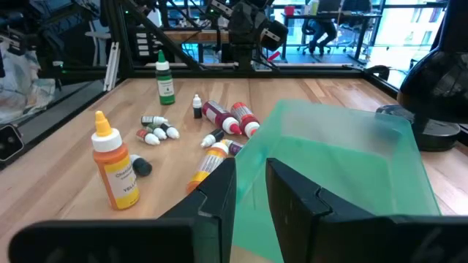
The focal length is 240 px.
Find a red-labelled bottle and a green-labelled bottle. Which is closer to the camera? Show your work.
Red-labelled bottle: pixel (216, 113), depth: about 44.0 cm
Green-labelled bottle: pixel (163, 71), depth: about 51.7 cm
Comparison: 44.0 < 51.7
Closer to the camera: red-labelled bottle
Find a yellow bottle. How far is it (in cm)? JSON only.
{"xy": [111, 156], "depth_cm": 24.2}
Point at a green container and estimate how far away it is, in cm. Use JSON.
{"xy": [349, 147], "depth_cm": 38.3}
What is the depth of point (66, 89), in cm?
70.7
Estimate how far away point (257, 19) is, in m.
0.53
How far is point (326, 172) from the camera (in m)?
0.34
